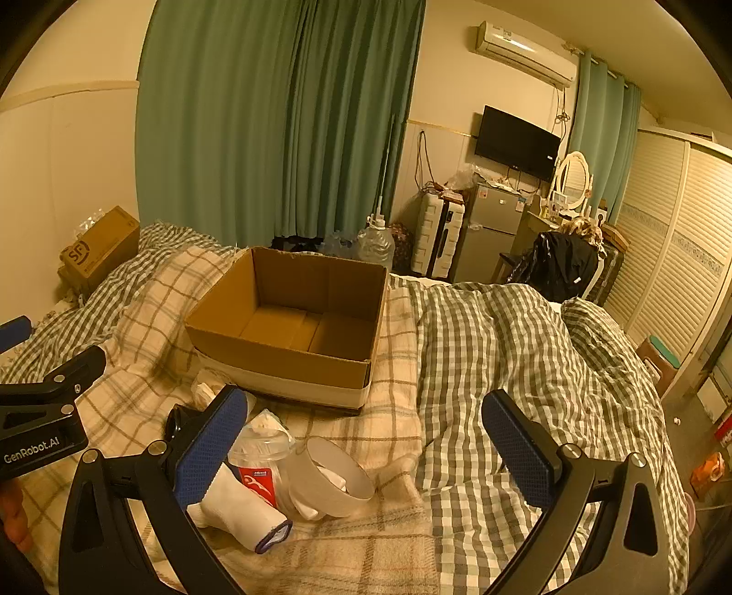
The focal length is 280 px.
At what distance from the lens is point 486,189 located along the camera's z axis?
1.694 m

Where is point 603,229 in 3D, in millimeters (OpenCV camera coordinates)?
(2241, -733, 1881)

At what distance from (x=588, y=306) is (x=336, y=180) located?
208.4 cm

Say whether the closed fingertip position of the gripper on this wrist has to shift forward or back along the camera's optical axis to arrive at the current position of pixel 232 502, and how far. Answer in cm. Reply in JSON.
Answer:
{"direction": "forward", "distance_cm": 3.6}

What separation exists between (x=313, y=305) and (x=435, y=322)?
0.204m

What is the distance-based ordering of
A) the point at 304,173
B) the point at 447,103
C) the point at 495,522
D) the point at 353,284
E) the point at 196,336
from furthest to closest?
1. the point at 304,173
2. the point at 447,103
3. the point at 353,284
4. the point at 196,336
5. the point at 495,522

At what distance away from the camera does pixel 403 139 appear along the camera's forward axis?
191.6cm

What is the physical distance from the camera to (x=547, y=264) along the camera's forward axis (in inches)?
47.31

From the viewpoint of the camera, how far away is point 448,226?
181.1cm

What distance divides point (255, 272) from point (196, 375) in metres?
0.189

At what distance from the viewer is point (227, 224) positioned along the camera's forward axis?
4.685 feet

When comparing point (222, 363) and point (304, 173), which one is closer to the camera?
point (222, 363)

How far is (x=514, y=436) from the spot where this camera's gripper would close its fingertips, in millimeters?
72

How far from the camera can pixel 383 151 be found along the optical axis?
2.023m

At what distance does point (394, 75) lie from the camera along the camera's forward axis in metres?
1.647

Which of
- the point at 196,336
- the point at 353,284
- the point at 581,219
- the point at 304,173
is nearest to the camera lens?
the point at 196,336

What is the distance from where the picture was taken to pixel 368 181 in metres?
2.155

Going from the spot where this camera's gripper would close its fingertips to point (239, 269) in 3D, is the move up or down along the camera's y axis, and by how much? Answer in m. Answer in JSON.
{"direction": "up", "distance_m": 0.091}

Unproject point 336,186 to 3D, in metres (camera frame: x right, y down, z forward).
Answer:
(-0.239, -0.998, 2.180)

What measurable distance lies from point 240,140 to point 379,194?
1.242m

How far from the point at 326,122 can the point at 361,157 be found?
412 mm

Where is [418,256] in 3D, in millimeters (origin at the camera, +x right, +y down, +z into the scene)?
(378, -359, 1977)

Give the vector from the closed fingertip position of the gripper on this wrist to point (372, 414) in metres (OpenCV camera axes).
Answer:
(0.007, 0.094, 0.198)

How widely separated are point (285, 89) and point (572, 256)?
2213 mm

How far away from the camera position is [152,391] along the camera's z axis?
0.298m

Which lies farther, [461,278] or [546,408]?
[461,278]

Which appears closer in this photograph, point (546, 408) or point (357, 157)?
point (546, 408)
